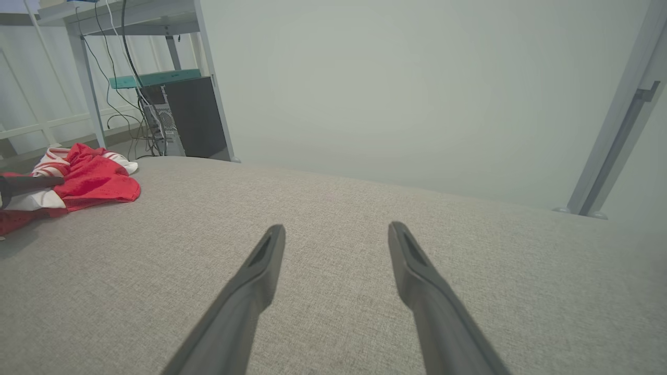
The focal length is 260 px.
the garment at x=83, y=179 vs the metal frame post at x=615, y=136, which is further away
That's the metal frame post.
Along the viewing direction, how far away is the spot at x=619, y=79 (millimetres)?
I'd say 427 mm.
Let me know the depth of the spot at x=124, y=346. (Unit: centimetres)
Somewhere near 17 cm.
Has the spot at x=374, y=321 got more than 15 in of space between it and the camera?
nope
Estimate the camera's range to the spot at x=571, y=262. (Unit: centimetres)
Roughly 22 cm from the viewpoint.
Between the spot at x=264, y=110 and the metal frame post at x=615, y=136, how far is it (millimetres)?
The distance is about 821 mm.
